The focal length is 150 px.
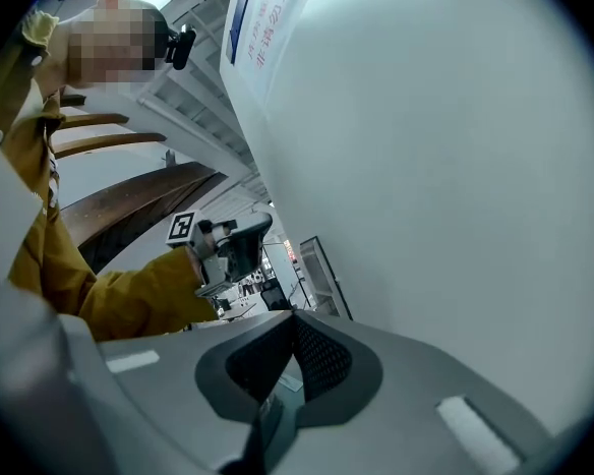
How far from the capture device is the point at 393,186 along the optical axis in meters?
0.12

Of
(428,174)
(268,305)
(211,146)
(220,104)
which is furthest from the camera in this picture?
(268,305)

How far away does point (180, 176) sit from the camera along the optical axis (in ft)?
3.40

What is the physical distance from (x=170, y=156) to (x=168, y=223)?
144.0 cm

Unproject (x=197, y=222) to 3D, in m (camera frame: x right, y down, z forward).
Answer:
(-0.168, -0.026, 0.233)

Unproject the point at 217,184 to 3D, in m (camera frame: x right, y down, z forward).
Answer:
(-1.059, -0.706, 1.850)

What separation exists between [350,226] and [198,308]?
26.4 cm

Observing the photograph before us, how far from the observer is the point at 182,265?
0.21 metres

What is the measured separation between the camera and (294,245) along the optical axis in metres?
0.37

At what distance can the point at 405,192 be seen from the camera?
116mm

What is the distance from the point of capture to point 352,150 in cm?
14.6

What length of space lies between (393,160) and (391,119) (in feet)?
0.12

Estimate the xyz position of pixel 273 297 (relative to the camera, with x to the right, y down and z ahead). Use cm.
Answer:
(-40.8, 102.6, 250.1)

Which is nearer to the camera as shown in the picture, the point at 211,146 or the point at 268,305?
the point at 211,146

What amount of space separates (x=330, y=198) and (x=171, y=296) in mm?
284

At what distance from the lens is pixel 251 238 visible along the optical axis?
0.27 m

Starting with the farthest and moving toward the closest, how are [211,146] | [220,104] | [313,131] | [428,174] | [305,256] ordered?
[211,146] > [220,104] > [305,256] > [313,131] > [428,174]

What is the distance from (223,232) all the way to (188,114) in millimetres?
1527

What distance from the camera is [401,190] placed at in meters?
0.12

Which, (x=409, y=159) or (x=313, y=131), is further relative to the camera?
(x=313, y=131)

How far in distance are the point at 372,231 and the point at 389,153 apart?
8.3 cm

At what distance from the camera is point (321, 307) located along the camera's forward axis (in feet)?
0.95

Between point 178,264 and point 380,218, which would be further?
point 178,264
